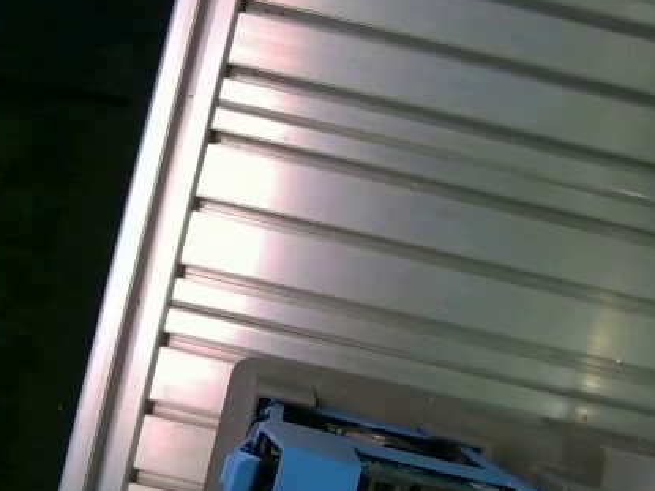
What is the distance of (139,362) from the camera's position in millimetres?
347

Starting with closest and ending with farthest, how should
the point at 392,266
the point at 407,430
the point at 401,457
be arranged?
the point at 401,457
the point at 407,430
the point at 392,266

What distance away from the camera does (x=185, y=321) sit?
13.86 inches

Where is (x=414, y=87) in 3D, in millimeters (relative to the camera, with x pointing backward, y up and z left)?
(-373, 91, -50)

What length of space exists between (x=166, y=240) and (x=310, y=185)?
88 mm

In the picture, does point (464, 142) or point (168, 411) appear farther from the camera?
point (464, 142)

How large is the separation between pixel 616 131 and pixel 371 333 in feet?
0.609

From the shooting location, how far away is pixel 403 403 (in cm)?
34.9

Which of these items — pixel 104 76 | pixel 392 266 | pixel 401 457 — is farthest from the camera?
pixel 104 76

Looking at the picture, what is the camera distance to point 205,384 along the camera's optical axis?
34.8cm

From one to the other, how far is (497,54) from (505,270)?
126 mm

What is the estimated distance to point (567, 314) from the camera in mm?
361

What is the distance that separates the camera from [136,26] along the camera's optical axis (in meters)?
1.220

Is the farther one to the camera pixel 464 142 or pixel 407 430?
pixel 464 142

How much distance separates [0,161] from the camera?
1173mm

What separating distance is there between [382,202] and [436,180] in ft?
0.110

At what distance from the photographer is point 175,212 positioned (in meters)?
0.358

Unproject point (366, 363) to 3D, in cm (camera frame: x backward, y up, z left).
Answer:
(-35.3, -6.8, -2.2)

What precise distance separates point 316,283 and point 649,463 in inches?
8.60

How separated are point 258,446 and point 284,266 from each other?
0.157 metres

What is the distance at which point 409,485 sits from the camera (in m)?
0.198

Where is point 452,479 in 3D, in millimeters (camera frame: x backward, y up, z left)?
(-220, -84, -45)

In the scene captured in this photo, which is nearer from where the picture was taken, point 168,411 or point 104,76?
point 168,411
